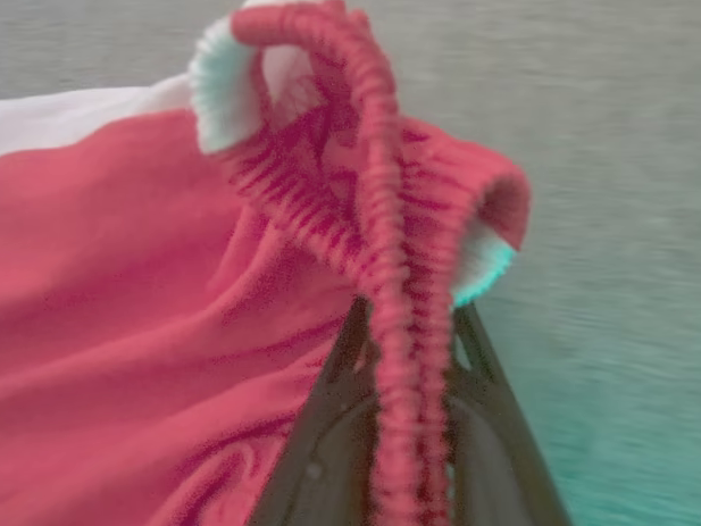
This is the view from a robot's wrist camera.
> Pixel column 555, row 130 closer than pixel column 398, row 22? Write 1 for yes and 0 for no.
1
> How far into the scene is pixel column 685, row 479, counting from the camera? Answer in a sentence.
From where the picture was taken, pixel column 685, row 479 is about 9.3 cm away.
> What is the distance between the camera and pixel column 594, row 507? Answer in a sentence.
Pixel column 594, row 507 lies at roughly 9.6 cm from the camera.
